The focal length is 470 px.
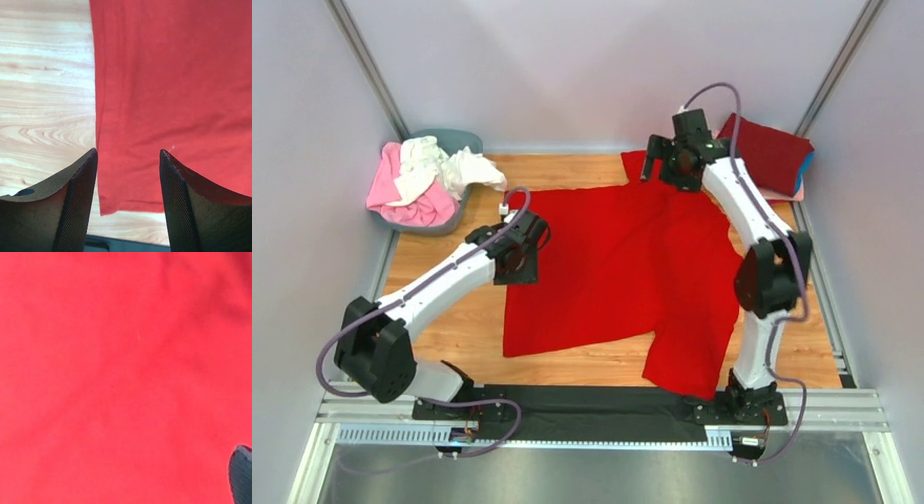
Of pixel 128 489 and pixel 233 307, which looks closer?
pixel 233 307

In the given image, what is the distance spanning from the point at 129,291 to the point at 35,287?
64 mm

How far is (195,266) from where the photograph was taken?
28.7 centimetres

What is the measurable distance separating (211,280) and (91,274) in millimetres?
76

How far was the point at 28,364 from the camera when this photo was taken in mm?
325

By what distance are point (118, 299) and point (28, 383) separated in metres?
0.088

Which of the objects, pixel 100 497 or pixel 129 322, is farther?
pixel 100 497

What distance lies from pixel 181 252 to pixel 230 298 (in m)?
0.041

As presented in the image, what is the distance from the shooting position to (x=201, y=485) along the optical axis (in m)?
0.314

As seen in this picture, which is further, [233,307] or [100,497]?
[100,497]

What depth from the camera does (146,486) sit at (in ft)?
1.061

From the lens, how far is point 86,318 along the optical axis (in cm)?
30.9

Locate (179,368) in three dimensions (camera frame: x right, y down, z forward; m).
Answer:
(0.033, -0.006, 0.302)

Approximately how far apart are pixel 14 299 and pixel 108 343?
7.1 centimetres

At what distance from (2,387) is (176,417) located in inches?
4.94

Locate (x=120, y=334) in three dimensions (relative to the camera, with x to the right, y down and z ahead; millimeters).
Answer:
(-4, -28, 306)

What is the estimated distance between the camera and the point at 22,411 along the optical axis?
33.3 cm

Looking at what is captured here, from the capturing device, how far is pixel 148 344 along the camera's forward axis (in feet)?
0.994

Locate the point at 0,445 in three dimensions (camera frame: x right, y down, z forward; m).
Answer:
(-0.094, 0.051, 0.343)

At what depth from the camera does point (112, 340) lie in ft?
1.011

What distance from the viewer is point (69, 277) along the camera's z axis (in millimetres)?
306
